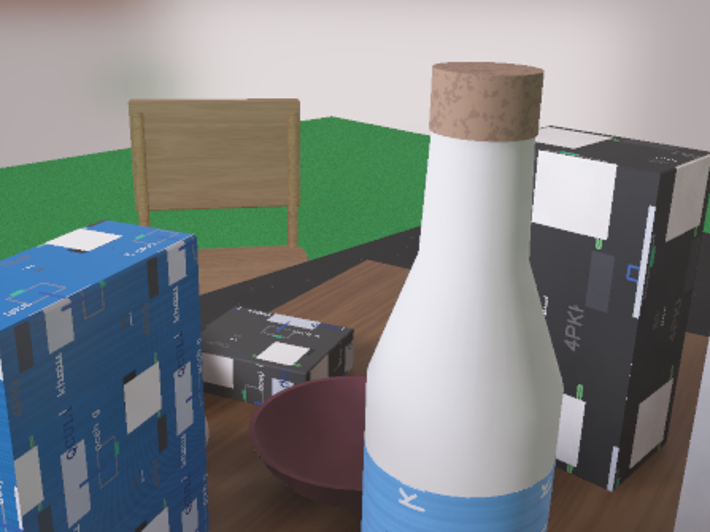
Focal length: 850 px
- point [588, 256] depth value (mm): 419
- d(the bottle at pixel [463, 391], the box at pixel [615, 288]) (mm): 205
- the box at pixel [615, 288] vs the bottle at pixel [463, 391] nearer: bottle
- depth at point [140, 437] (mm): 255
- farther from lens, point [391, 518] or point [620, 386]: point [620, 386]
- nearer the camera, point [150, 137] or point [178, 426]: point [178, 426]
